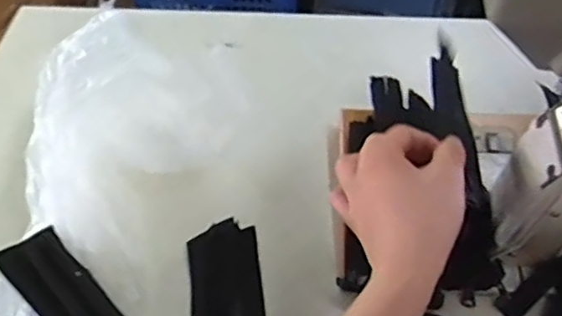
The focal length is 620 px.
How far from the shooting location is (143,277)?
515mm

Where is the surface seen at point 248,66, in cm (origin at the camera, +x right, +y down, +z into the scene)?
(-3.9, -10.8, 73.1)

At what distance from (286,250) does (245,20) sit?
1.045 ft

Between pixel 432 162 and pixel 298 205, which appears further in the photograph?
pixel 298 205

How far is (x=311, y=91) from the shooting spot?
70.6 cm

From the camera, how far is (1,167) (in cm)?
60.3

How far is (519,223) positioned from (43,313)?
0.36 m

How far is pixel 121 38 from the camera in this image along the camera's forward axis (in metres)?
0.57

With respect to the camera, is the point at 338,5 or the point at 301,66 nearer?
the point at 301,66

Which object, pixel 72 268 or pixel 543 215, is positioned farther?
pixel 72 268

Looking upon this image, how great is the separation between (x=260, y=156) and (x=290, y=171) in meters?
0.03

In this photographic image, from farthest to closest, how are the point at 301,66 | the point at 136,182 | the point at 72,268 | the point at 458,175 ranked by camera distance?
the point at 301,66, the point at 136,182, the point at 72,268, the point at 458,175

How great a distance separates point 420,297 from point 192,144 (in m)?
0.27

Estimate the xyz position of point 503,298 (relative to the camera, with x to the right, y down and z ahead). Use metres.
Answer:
(0.180, 0.113, 0.503)

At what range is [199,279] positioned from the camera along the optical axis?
1.663 feet

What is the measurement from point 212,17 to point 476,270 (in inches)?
16.79

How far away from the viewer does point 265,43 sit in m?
0.73

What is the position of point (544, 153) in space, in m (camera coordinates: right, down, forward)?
(0.173, -0.003, 0.407)

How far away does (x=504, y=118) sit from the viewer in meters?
0.60

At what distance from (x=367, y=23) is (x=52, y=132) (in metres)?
0.38

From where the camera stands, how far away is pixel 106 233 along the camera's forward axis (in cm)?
52.9

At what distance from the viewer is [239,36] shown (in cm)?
73.7

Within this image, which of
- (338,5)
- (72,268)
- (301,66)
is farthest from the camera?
(338,5)
